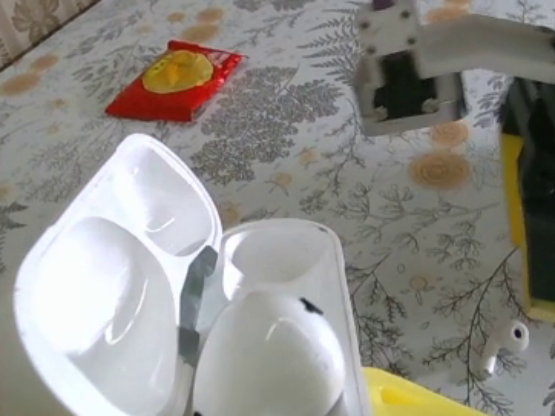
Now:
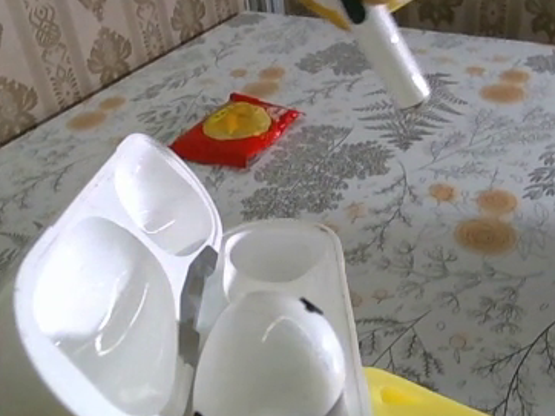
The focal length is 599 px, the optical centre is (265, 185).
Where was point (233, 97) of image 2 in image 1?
[172, 45]
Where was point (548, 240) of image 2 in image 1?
[500, 168]
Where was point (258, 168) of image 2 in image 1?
[204, 119]
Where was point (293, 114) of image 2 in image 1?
[235, 58]
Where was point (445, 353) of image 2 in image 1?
[407, 296]
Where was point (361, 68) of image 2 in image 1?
[302, 1]
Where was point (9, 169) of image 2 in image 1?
out of view
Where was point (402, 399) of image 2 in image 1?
on the gripper
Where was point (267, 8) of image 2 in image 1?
out of view
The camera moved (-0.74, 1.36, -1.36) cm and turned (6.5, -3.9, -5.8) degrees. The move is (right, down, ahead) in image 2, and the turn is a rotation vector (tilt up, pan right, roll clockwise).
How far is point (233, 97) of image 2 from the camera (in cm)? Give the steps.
Match in image 1: (172, 45)
Lens distortion: small
Corrected for the turn = (172, 45) rotated by (-6.5, 3.9, 5.8) degrees = (226, 109)
Disparity in y = 109 - 97 = 12 px
Pixels from centre = 109 - 185 = -76 px
Depth = (focal length · move down - pixels from centre · move ahead) / disparity = (599 · 1.36 - (-76) · (-1.36)) / 12 = (814.64 - 103.36) / 12 = 711.28 / 12 = 59.3 cm
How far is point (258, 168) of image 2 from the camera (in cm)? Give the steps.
Match in image 1: (204, 119)
Lens distortion: small
Corrected for the turn = (204, 119) rotated by (-6.5, 3.9, 5.8) degrees = (249, 184)
Disparity in y = 184 - 168 = 16 px
Pixels from centre = 184 - 185 = -1 px
Depth = (focal length · move down - pixels from centre · move ahead) / disparity = (599 · 1.36 - (-1) · (-1.36)) / 16 = (814.64 - 1.36) / 16 = 813.28 / 16 = 50.8 cm
